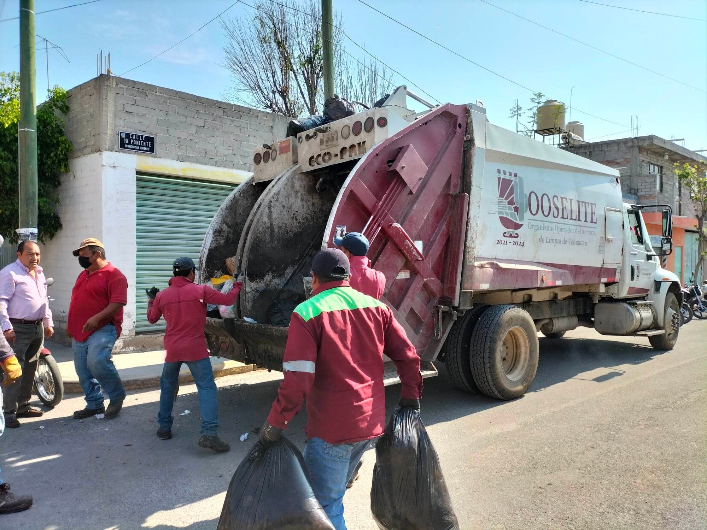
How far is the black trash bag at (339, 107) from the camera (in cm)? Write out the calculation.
Edges: (323, 115), (353, 104)
Physical size ≈ 33.3 cm
Size in pixels = √((353 - 323)² + (115 - 104)²) = 32 px
Focal length ≈ 530 px
Depth = focal length × physical size / size in pixels = 530 × 33.3 / 32 = 551.5 cm
